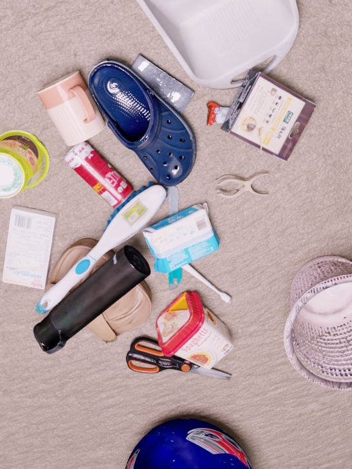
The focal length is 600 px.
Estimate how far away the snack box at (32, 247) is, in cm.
116.3
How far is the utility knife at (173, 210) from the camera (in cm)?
116.2
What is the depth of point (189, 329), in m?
1.131
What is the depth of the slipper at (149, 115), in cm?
102.9
